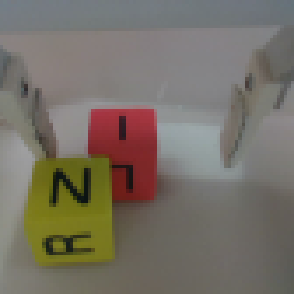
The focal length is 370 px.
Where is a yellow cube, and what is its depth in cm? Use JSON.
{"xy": [68, 215], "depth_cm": 14.3}
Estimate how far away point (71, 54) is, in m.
0.236
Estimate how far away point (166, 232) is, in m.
0.180
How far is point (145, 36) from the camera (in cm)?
22.8
